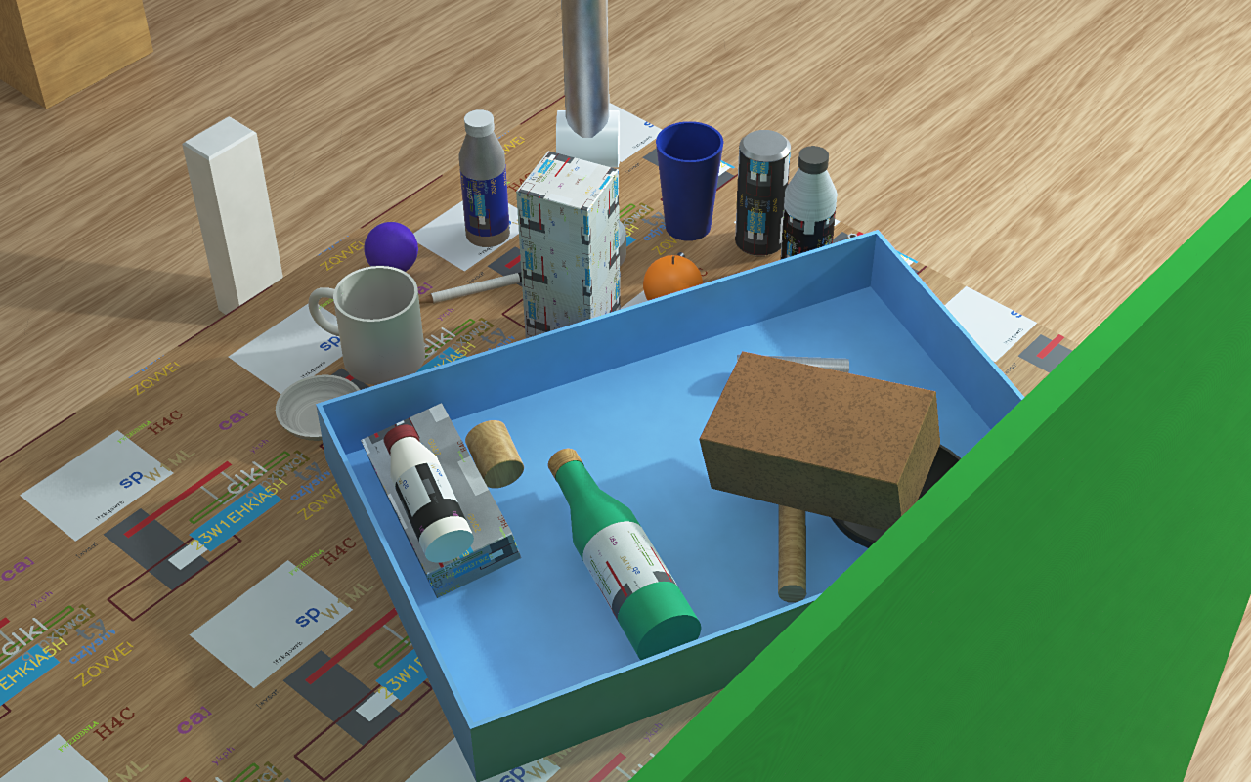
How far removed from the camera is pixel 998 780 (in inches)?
56.03

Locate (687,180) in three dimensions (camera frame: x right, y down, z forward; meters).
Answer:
(0.065, -0.220, 1.908)

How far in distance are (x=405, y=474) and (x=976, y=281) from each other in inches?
76.49

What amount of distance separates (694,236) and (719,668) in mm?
596

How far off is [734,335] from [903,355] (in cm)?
17.2

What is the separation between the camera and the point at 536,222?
5.683 feet

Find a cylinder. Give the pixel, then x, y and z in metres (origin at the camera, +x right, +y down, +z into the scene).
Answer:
(495, 454), at (-0.119, 0.057, 1.659)

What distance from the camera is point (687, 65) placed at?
383.5 cm

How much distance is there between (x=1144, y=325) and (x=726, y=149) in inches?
99.12

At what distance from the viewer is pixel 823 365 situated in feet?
5.882

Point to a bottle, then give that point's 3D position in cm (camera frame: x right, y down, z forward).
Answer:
[426, 497], at (-17.3, 9.2, 158.3)

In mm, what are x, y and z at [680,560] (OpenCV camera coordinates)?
(50, 153, 1649)

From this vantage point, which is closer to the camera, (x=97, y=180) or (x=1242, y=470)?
(x=1242, y=470)

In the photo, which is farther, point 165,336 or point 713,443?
point 165,336

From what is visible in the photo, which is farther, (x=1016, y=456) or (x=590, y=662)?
(x=590, y=662)

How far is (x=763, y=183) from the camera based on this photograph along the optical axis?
74.06 inches

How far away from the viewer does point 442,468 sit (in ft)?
5.473

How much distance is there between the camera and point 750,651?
5.024 feet

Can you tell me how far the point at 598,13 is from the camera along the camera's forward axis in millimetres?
1724
